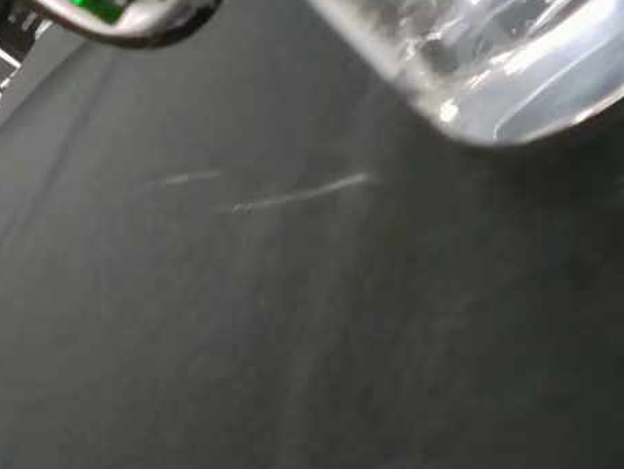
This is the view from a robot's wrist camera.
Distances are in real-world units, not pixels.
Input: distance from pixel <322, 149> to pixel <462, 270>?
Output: ~7.3 cm
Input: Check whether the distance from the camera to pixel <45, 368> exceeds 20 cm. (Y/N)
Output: Y
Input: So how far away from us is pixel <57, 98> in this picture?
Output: ~49.9 cm
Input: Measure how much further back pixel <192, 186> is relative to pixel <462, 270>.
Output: ~11.6 cm
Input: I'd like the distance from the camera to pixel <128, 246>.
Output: ~27.3 cm
